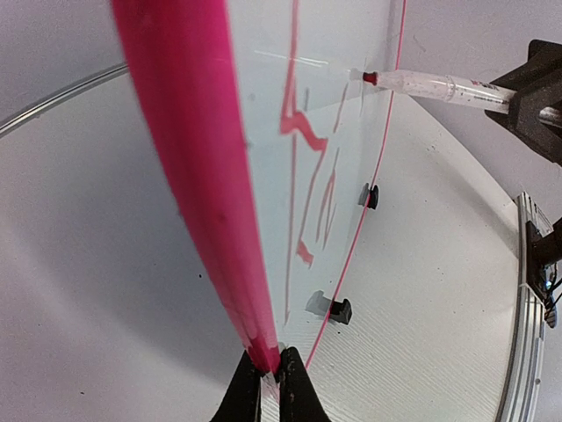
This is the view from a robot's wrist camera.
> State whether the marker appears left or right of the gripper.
Right.
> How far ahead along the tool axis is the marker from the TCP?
31 mm.
